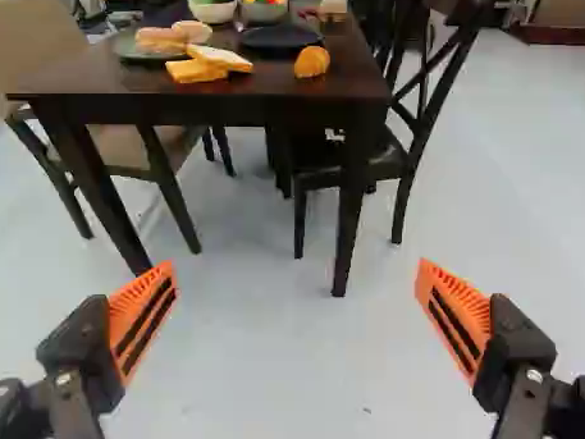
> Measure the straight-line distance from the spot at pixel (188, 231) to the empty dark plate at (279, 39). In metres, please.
About 0.708 metres.
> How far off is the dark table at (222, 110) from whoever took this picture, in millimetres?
About 615 millimetres.
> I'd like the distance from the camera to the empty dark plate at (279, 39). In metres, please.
About 0.866 metres.
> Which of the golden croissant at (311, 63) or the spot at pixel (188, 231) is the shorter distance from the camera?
The golden croissant at (311, 63).
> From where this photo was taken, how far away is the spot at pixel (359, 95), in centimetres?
About 58.4 centimetres.
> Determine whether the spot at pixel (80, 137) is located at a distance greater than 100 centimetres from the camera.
No.
